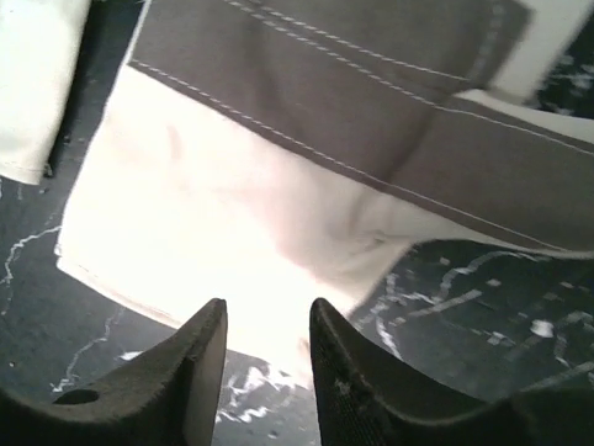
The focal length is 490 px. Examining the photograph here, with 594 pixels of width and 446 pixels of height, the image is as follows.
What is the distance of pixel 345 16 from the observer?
0.544ft

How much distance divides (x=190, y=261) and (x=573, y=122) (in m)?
0.138

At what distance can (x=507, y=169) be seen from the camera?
0.506 ft

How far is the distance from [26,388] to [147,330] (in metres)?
0.078

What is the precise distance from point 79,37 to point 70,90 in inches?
0.92

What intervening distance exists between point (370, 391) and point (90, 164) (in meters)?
0.154

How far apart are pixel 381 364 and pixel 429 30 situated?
4.79 inches

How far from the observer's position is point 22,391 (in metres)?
0.232

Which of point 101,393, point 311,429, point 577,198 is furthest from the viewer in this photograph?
point 311,429

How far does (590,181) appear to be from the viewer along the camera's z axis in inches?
5.82

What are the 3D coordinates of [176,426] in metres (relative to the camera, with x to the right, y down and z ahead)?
(-0.017, 0.028, 0.065)

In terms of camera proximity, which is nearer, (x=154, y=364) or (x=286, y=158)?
(x=154, y=364)

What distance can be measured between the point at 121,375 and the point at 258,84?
118mm

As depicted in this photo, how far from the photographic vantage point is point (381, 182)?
0.169 metres

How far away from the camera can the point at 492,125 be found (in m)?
0.159

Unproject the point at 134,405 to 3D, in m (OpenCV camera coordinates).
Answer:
(-0.023, 0.025, 0.065)

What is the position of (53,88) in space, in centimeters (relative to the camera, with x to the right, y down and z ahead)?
(-9.2, -5.1, 18.1)

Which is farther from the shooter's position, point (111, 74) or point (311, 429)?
point (311, 429)

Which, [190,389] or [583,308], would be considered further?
[583,308]

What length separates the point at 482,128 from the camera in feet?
0.523

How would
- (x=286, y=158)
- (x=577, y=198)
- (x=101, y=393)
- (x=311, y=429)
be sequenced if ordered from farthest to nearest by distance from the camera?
(x=311, y=429), (x=286, y=158), (x=577, y=198), (x=101, y=393)

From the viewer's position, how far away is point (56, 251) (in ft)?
0.692

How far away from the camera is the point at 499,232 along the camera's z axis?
0.155 m
